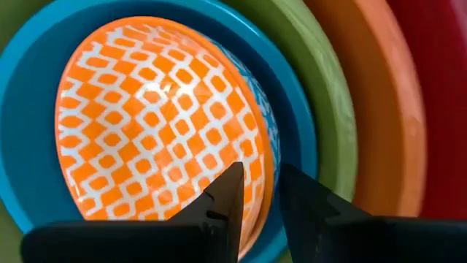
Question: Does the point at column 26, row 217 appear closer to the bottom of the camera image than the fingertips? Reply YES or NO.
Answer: YES.

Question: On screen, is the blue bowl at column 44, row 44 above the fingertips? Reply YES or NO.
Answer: YES.

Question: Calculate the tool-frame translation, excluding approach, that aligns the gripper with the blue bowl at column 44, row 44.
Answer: 114 millimeters left and 56 millimeters up in the tool frame.

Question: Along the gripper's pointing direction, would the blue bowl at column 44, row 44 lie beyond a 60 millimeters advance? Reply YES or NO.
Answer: NO

